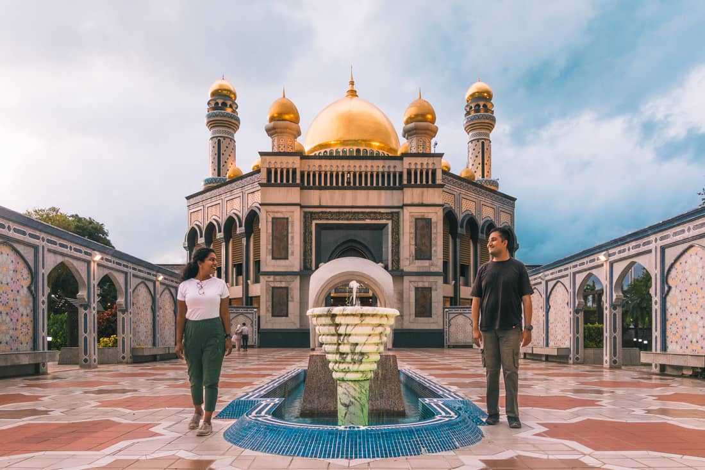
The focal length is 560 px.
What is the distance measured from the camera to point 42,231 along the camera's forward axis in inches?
424

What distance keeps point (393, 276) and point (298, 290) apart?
3.78 m

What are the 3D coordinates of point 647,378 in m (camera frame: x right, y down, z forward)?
(4.94, 2.40, 9.38)

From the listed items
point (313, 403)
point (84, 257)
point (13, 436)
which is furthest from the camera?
point (84, 257)

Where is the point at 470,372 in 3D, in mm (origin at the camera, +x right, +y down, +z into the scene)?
(2230, 2586, 10578)

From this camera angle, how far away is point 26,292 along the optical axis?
10305 millimetres

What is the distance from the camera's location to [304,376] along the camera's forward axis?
8.88m

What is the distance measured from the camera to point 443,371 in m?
10.6

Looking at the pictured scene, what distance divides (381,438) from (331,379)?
103 inches

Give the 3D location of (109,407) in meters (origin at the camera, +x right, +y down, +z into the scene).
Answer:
(-2.49, 1.76, 5.74)

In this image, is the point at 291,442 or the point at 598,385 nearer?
the point at 291,442

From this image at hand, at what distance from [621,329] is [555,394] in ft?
22.0

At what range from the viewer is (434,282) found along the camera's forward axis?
22.0 metres

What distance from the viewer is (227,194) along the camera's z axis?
29.5 meters

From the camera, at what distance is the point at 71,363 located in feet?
44.0

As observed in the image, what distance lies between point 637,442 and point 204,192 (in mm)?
29373

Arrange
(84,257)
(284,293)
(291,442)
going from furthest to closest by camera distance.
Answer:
1. (284,293)
2. (84,257)
3. (291,442)

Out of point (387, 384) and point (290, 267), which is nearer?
point (387, 384)

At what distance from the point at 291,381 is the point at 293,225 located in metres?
14.7

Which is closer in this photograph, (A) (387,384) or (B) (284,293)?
(A) (387,384)

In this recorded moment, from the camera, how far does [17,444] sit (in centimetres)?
391

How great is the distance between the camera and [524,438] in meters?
4.01

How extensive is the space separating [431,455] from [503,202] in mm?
29932
